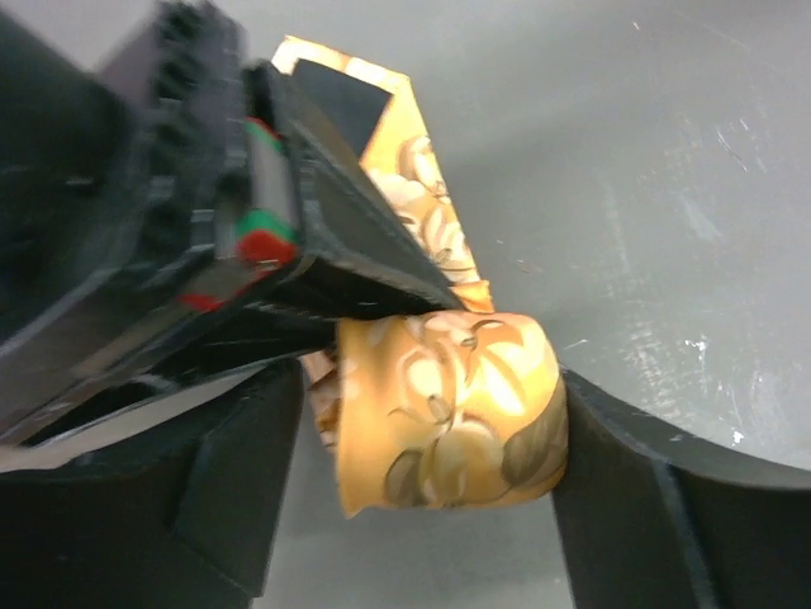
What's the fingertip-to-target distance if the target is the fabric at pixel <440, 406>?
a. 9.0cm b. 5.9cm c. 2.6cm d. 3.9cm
d
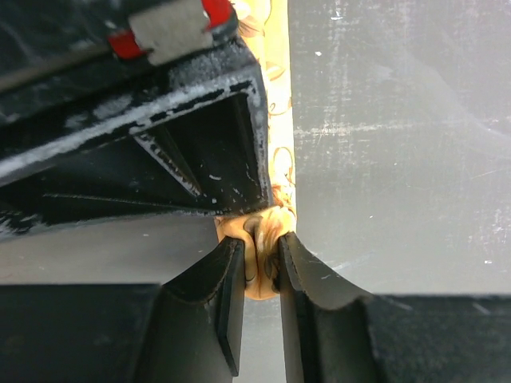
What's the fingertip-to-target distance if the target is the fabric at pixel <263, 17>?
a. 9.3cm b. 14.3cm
a
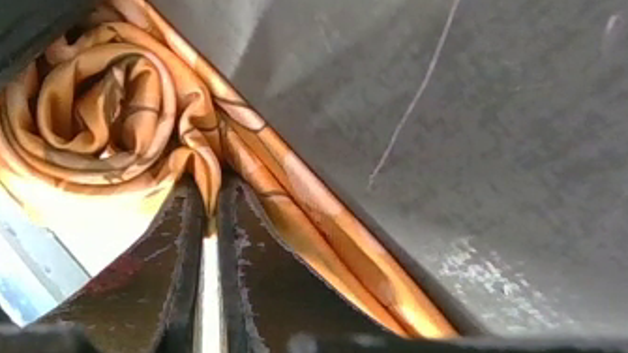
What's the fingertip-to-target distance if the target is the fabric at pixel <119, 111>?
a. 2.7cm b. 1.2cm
a
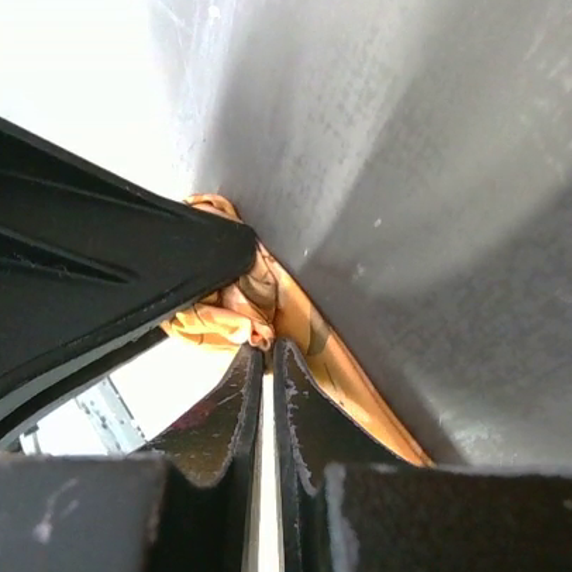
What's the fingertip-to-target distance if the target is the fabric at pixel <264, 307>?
1.1cm
